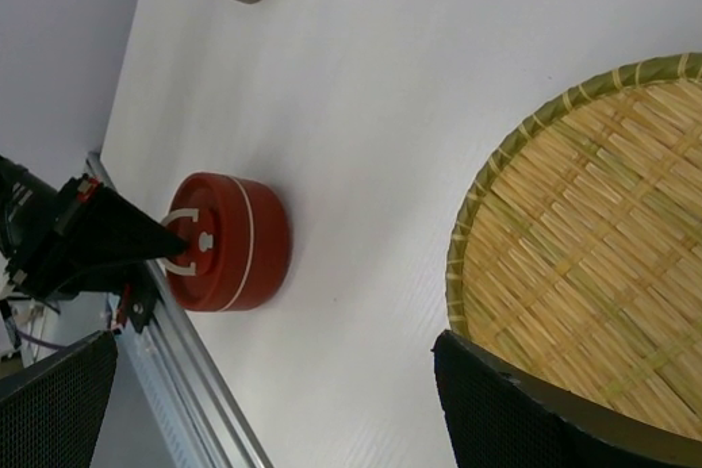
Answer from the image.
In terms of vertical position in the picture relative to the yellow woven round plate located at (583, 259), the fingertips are further down.
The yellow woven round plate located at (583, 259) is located 16.7 cm from the end effector's fingertips.
